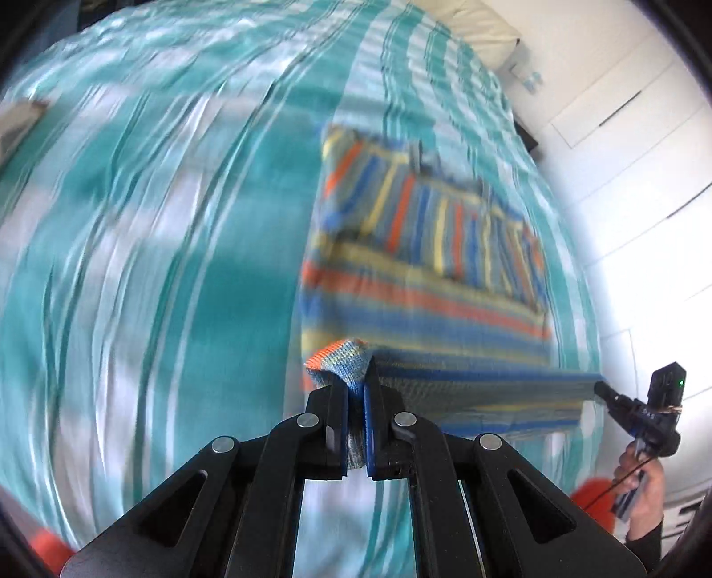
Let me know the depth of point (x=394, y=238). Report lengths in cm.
Roughly 26.7 cm.

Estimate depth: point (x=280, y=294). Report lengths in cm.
Somewhere near 19.8 cm.

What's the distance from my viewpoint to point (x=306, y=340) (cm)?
Around 19.3 cm.

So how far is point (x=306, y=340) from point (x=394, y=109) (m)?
The distance is about 0.392 m.

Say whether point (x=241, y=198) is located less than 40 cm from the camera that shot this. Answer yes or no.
yes

